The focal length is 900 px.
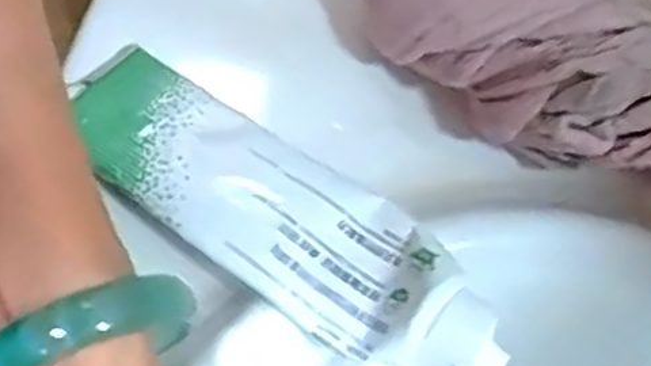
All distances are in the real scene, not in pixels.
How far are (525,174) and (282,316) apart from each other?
12.0 centimetres

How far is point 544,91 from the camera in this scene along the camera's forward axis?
314 mm

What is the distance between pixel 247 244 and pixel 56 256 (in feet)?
0.260

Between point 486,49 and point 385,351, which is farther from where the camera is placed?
point 486,49

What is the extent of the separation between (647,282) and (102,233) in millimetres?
193

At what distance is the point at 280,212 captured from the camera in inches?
12.19

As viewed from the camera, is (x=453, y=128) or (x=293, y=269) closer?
(x=293, y=269)

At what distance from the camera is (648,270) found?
0.324 meters

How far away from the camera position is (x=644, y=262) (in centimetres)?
32.4

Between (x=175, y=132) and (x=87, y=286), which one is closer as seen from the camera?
(x=87, y=286)

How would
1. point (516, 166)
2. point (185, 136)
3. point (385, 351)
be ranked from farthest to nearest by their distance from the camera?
point (516, 166)
point (185, 136)
point (385, 351)

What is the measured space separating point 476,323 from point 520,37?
10.5cm

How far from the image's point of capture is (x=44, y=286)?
0.241 metres

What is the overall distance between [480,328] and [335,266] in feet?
0.170

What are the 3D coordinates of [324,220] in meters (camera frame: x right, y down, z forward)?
(0.000, 0.013, 0.311)

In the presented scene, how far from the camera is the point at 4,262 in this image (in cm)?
24.2

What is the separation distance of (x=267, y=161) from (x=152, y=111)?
0.047 meters

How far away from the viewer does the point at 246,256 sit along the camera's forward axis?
0.304 m

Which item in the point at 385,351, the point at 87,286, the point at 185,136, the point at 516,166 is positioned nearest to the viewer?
the point at 87,286

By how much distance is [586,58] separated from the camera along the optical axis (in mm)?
313

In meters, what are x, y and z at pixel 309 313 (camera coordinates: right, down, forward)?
(-0.005, 0.043, 0.299)

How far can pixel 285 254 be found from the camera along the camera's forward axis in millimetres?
305

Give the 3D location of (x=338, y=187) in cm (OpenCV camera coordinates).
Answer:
(0.5, 0.2, 32.1)
